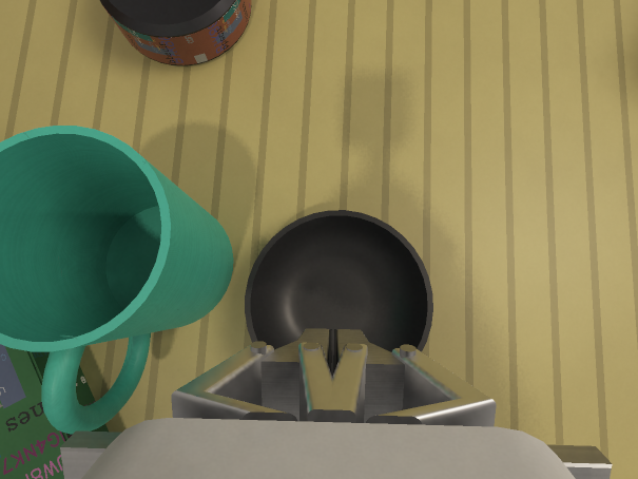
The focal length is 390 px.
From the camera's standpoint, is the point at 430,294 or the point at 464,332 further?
the point at 464,332

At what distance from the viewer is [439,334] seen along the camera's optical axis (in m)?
0.22

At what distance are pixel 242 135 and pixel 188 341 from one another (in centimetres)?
12.6

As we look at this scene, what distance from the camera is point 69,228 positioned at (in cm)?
18.5

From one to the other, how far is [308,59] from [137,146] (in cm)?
11.9

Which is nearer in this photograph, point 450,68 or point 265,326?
point 265,326

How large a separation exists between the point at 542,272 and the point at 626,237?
0.06 meters

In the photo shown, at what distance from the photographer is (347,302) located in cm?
22.1

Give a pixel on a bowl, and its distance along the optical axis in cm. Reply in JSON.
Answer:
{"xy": [340, 283], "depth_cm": 22.3}

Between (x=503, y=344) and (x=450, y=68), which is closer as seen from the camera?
(x=503, y=344)

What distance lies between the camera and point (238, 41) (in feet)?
0.82

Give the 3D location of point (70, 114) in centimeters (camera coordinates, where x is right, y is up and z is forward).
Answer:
(-15.3, 7.7, 24.0)

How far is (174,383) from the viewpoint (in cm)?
21.7

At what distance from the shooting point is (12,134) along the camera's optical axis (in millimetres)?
238

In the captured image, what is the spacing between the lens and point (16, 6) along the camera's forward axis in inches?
9.89

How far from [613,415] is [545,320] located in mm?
64

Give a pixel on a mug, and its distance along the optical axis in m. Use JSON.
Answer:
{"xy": [93, 259], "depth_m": 0.210}

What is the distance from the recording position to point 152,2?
0.703 ft

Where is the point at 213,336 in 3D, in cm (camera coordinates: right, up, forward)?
(-6.0, -5.5, 22.1)
